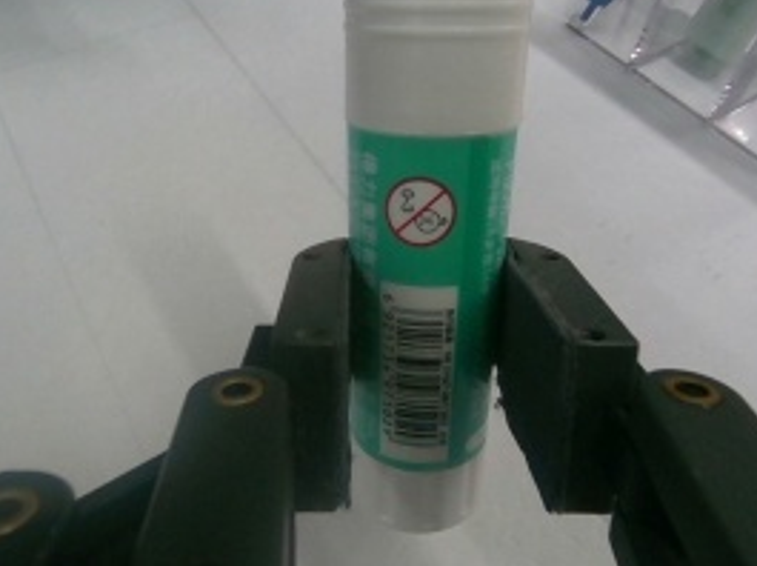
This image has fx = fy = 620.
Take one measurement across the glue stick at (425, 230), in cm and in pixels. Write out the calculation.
True size: about 2.2 cm
Edge pixels: (352, 230), (504, 230)
Size in the image = 504 - 352 = 152 px
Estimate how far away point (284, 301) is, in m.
0.084
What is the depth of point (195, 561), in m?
0.047
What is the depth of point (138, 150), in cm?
22.7
